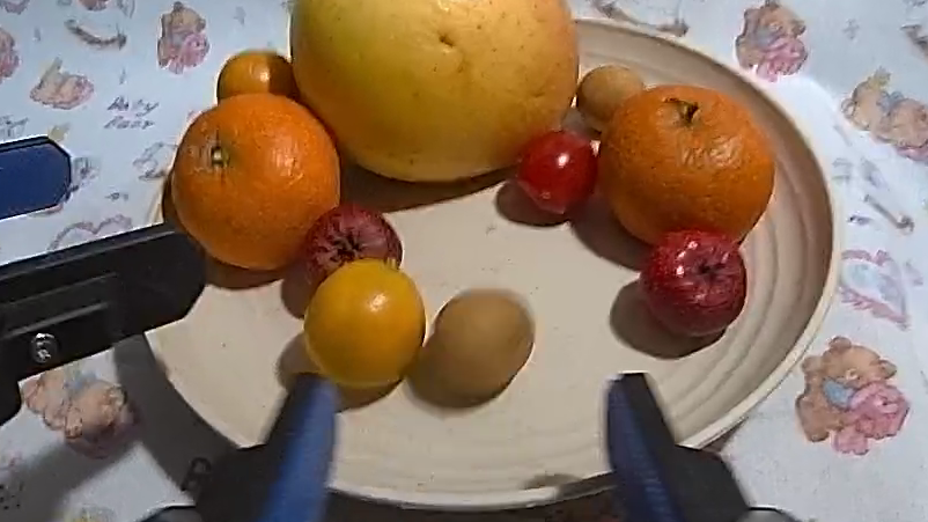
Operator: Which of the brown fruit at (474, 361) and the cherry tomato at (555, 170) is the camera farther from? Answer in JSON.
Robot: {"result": "cherry tomato"}
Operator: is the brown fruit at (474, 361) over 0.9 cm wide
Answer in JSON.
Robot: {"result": true}
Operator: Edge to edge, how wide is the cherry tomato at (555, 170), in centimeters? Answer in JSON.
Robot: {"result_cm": 2.5}
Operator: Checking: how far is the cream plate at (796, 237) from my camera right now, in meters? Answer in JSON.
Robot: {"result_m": 0.178}
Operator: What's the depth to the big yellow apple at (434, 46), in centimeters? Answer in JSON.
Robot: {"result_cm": 18.3}
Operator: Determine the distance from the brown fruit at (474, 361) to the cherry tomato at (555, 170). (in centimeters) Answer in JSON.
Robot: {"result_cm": 6.6}
